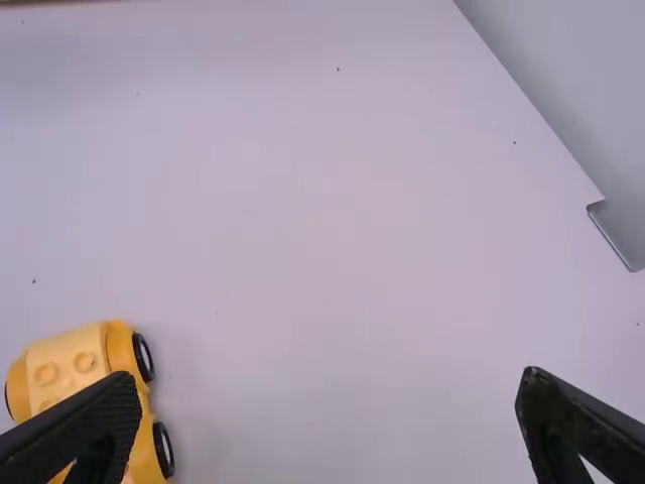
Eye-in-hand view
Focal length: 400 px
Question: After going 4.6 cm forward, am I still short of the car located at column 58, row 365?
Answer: Yes

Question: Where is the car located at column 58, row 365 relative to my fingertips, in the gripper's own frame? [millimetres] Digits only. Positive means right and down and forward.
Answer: (-122, 54, 67)

